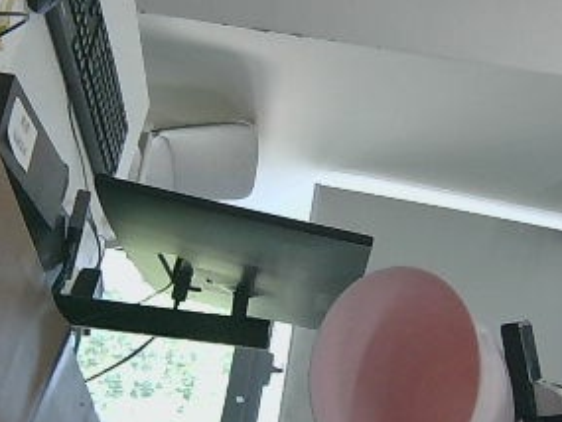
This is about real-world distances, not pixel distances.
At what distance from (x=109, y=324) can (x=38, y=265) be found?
282 mm

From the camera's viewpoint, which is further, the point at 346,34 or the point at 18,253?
the point at 346,34

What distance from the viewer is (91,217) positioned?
147.5cm

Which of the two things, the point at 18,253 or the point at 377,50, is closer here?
the point at 18,253

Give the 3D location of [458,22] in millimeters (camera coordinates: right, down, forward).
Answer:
(461, -488, 2391)

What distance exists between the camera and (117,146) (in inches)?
60.69

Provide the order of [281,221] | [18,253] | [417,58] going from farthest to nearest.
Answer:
[417,58] → [281,221] → [18,253]

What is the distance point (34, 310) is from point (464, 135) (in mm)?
1814

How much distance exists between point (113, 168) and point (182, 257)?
404 millimetres

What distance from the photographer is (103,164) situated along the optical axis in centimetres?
146.8

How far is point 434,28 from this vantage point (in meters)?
2.381

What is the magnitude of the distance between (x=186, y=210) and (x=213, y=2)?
148.9 centimetres

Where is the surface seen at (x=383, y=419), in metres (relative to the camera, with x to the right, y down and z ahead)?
(0.045, 0.091, 0.396)

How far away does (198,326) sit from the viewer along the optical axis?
1220mm

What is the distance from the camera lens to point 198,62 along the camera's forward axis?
251.1 centimetres

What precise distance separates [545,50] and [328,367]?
6.937 ft

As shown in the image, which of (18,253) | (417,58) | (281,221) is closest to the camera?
(18,253)

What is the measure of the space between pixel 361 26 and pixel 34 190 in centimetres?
149.7

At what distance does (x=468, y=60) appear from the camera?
7.672 ft

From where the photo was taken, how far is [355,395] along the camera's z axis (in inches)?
15.67

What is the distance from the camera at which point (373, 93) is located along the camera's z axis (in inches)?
98.52

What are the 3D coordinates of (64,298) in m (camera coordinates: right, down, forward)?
(-0.292, 0.119, 1.242)

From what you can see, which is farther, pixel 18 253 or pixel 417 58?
pixel 417 58
